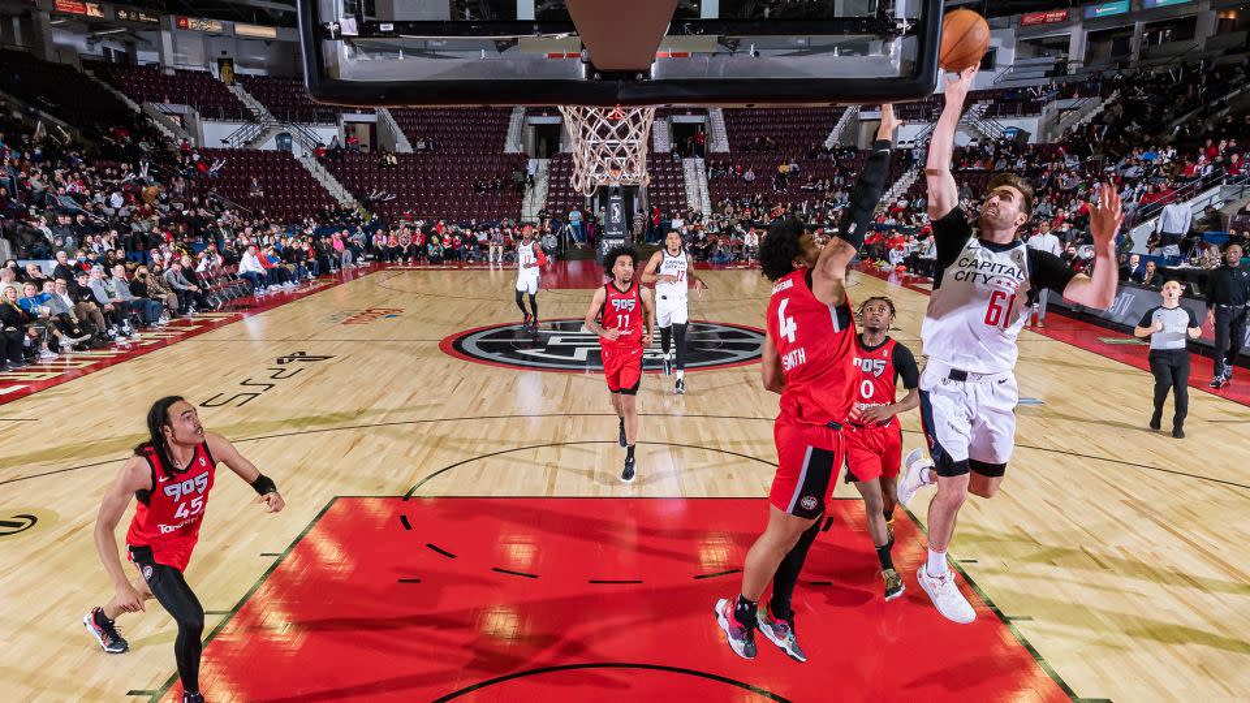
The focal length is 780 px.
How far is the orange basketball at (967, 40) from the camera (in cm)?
353.9
